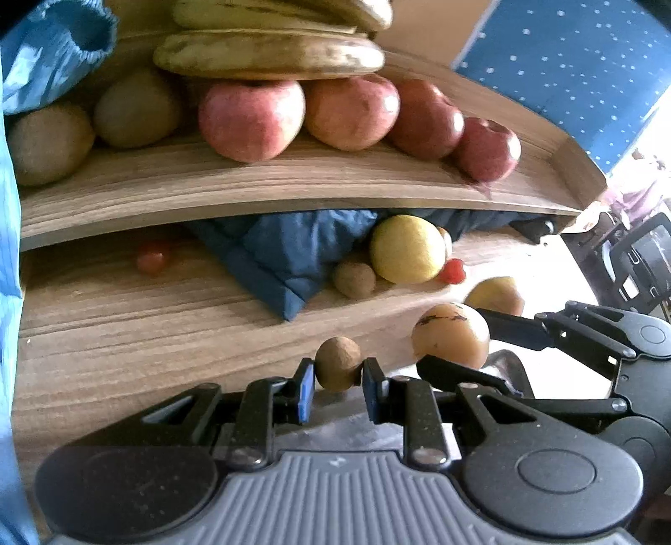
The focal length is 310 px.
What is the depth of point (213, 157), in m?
0.171
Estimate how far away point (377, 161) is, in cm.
22.1
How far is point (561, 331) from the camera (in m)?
0.152
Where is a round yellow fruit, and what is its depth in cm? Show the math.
Position in the image: (406, 245)
Edge pixels: (408, 215), (408, 284)
Span in pixels = 284 - 215 = 69 px
Actual span ≈ 5.2 cm
Distance = focal length * actual span / span in pixels = 310 * 5.2 / 69 = 23.4 cm
